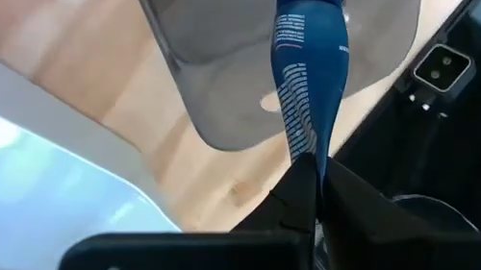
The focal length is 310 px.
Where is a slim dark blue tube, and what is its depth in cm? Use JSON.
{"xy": [307, 62], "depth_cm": 11.1}
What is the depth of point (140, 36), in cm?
18.2
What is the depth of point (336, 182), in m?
0.083
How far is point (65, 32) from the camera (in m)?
0.162
